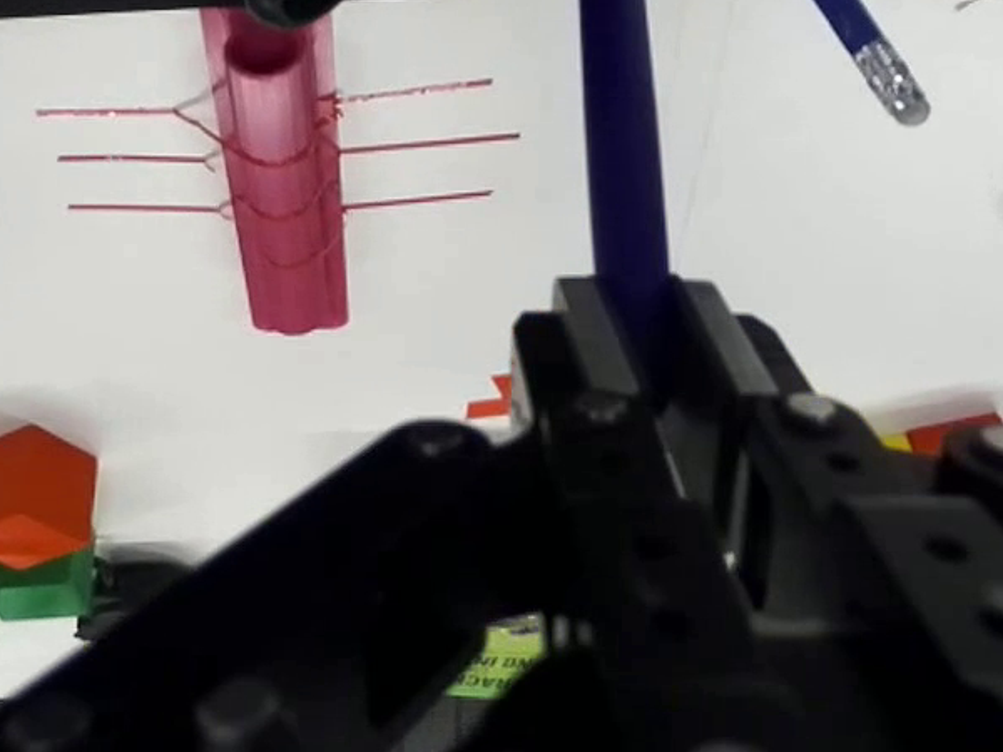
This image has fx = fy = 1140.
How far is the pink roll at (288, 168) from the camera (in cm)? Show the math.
Actual size ≈ 4.4 cm
Endpoints: (224, 176), (340, 162)
Apparent size = √((340 − 224)² + (176 − 162)²) = 117 px
Distance from the camera = focal length × actual size ÷ apparent size = 1140 × 4.4 ÷ 117 = 42.9 cm
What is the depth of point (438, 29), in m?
0.397
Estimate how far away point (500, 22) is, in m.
0.398
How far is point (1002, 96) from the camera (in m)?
0.444
